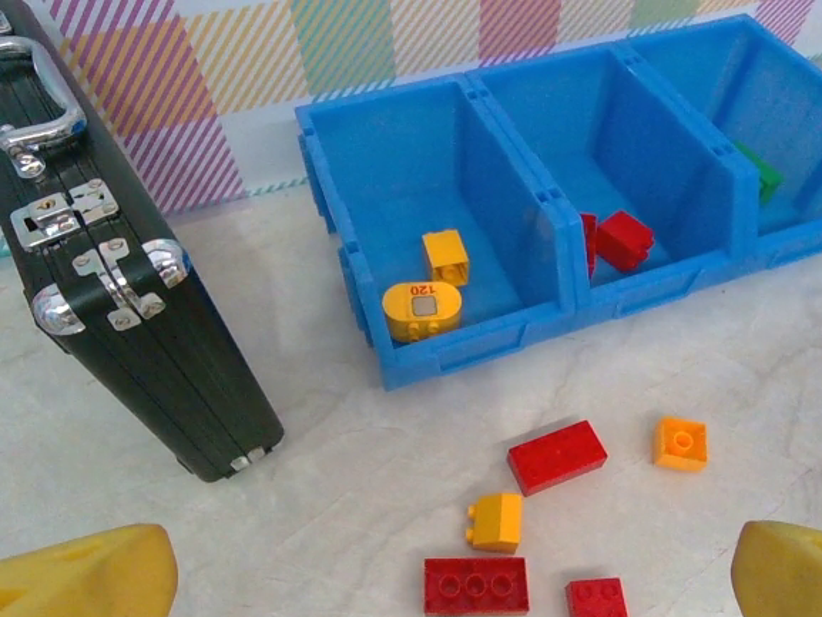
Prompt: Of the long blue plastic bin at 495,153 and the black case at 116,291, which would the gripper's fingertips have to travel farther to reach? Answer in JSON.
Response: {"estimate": "long blue plastic bin"}

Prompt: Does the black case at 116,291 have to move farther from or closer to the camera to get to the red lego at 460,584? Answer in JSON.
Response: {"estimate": "farther"}

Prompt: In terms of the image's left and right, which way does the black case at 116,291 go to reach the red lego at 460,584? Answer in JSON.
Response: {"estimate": "right"}

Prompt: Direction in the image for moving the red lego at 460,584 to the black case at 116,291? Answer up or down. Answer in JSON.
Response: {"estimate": "up"}

